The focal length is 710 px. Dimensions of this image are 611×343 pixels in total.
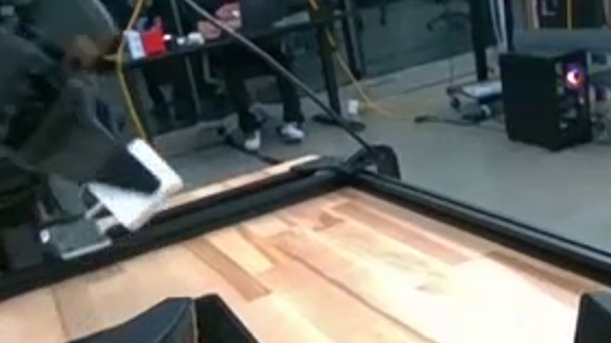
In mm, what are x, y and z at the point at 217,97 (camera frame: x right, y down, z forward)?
(-584, -490, 4821)

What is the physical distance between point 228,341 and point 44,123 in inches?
6.83

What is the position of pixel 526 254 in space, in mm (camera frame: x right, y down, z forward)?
(184, 69, 578)

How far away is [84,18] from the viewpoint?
46.1cm

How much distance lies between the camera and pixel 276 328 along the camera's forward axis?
0.541 metres

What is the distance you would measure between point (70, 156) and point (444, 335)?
26.9 cm

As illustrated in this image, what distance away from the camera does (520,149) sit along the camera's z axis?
12.069ft

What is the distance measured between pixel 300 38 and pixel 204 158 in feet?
3.366

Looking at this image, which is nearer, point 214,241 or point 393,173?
point 214,241

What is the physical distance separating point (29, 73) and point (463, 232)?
0.405 metres

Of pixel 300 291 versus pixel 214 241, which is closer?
pixel 300 291

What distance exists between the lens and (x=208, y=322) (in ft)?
1.575

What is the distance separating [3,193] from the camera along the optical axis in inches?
27.07

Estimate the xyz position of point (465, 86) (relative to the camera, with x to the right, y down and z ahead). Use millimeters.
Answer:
(1040, -546, 4592)

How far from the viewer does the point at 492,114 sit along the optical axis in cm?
440.5

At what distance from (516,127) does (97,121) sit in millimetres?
3503

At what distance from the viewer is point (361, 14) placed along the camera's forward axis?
4707mm

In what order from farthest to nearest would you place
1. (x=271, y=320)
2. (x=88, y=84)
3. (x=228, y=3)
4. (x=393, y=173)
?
(x=228, y=3), (x=393, y=173), (x=271, y=320), (x=88, y=84)

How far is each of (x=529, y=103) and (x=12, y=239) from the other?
3.218m

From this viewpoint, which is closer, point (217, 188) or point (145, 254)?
point (145, 254)

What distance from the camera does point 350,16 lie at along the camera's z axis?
4.665m

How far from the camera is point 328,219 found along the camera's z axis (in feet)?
2.508

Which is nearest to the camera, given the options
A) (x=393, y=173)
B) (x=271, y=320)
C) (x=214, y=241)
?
(x=271, y=320)
